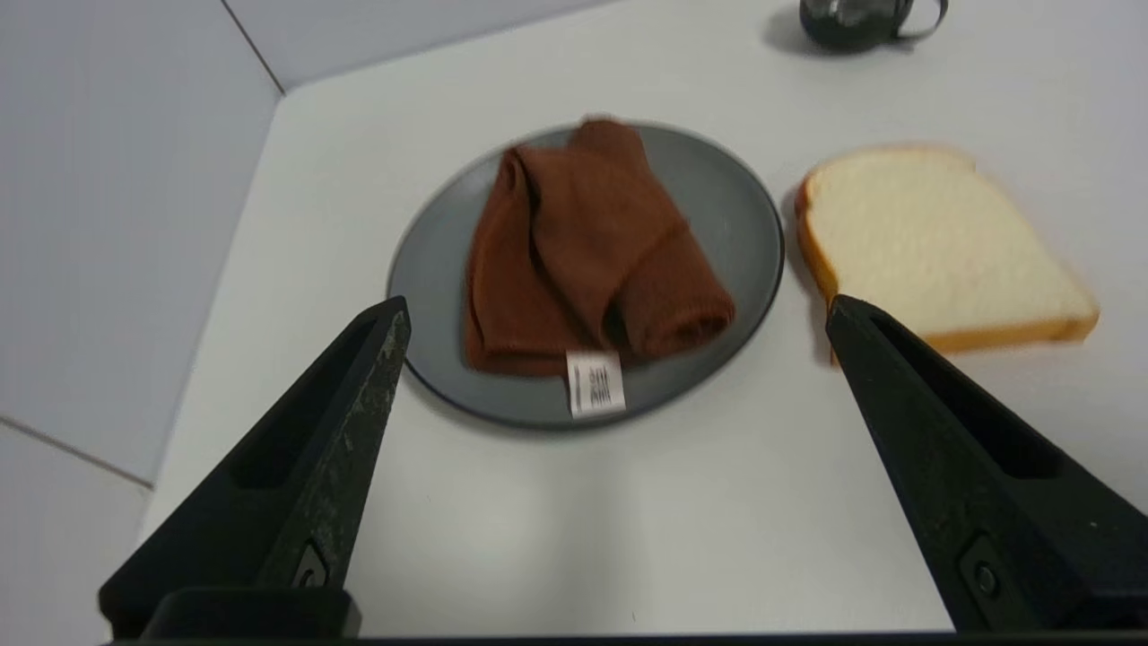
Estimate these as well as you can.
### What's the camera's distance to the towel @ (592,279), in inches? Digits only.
11.2

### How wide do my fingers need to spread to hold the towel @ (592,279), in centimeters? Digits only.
11.8

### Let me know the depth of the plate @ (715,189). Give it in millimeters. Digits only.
345

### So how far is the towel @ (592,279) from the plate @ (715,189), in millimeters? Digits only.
112

